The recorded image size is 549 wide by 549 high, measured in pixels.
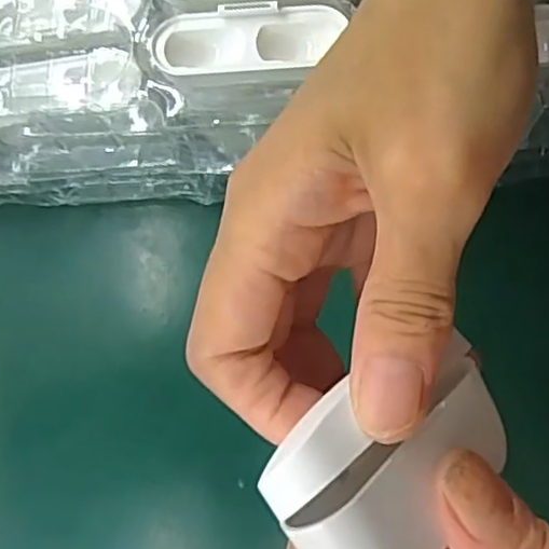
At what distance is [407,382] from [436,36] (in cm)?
7.4

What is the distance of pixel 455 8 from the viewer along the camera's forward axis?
144 millimetres

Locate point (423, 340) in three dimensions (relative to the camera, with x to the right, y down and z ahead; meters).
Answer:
(0.033, 0.014, 0.149)

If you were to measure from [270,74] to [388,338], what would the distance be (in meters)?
0.111

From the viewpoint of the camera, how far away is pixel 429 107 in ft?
0.439

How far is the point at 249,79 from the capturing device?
8.76 inches

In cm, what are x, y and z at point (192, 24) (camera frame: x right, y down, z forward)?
(-2.8, -8.6, 22.9)

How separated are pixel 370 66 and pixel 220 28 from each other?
10.1cm

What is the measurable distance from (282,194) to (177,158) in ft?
0.324

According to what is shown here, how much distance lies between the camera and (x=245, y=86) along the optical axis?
0.733 ft

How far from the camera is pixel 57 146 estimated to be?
9.66 inches

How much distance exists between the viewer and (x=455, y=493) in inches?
5.90

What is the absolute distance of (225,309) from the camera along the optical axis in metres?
0.161

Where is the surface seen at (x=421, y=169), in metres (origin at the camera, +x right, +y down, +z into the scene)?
(0.029, -0.021, 0.132)

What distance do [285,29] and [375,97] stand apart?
0.101m

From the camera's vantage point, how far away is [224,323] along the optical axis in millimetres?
163

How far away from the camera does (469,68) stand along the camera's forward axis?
0.449ft
